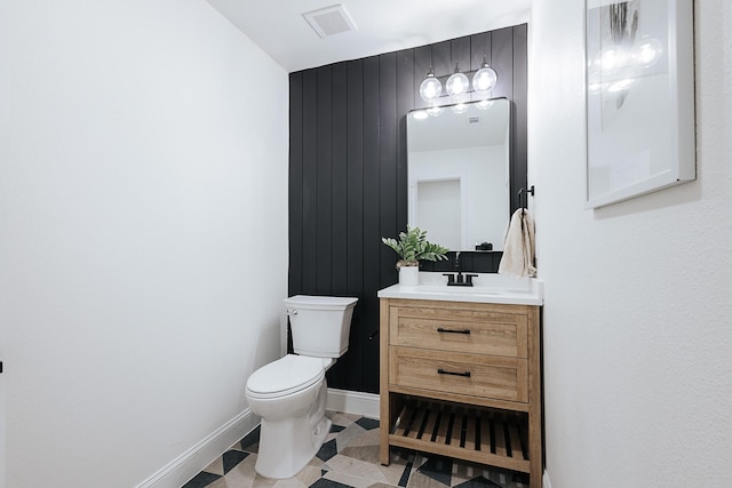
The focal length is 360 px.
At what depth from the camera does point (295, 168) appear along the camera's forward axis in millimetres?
2664

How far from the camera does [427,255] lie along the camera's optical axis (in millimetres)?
2242

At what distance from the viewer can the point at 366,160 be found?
2.46m

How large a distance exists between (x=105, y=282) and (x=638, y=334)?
66.6 inches

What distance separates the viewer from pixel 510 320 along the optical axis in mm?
1642

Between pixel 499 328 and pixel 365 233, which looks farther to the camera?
pixel 365 233

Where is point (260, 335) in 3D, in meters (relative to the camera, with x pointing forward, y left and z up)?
(2.35, 0.70, -0.61)

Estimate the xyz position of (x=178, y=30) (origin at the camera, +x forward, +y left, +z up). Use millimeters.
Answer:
(1759, 925, 1058)

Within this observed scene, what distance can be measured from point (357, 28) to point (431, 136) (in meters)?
0.78

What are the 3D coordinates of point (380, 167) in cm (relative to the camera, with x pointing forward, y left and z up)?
(242, -10, 52)

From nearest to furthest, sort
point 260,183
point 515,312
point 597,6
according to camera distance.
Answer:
point 597,6 → point 515,312 → point 260,183

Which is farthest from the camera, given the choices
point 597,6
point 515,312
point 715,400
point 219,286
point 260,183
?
point 260,183

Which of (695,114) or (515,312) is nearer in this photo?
(695,114)

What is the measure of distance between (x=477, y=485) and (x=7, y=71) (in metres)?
2.43

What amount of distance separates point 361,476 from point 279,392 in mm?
589

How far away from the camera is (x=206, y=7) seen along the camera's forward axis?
1936 millimetres

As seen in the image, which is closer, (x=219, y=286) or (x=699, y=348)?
(x=699, y=348)

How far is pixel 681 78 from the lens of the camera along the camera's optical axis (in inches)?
16.9

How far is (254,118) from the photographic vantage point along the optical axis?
2.32 m

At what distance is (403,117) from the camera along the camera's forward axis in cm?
237

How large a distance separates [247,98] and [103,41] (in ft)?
2.95

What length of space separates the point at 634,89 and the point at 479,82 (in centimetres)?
175

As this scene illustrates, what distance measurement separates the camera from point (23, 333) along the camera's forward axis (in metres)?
1.16
